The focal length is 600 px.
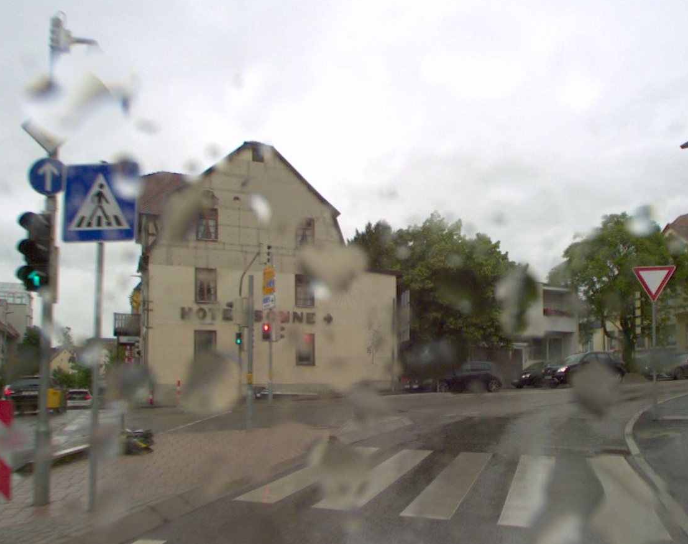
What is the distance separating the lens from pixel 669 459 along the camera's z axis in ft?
26.3

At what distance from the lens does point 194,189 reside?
6052 mm

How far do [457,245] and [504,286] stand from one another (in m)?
3.87

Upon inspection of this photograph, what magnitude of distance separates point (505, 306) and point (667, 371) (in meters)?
9.91

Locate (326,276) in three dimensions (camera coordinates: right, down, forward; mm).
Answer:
(-880, 305, 32386)

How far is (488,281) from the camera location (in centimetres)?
3795

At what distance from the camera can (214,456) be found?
9.04 metres

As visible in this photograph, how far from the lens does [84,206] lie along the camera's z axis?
590 centimetres

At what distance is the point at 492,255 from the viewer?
1403 inches

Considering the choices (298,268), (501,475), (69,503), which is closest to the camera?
(69,503)

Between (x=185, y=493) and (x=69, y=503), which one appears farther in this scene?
(x=185, y=493)

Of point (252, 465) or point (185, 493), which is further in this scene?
point (252, 465)

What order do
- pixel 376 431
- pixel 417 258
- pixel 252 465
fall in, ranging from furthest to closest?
1. pixel 417 258
2. pixel 376 431
3. pixel 252 465

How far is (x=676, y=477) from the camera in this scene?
267 inches

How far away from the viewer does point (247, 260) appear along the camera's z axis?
3104cm

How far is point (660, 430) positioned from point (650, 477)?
3808mm

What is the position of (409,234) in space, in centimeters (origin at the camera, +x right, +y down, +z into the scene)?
(405, -212, 3699)

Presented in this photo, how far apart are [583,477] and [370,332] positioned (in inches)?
1013

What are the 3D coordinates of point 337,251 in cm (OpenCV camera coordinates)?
(-30, -101, 3289)

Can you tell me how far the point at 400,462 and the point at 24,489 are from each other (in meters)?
5.13

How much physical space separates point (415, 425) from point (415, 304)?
23.2 m

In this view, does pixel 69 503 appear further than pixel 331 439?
No

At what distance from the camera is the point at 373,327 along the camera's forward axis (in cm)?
3282
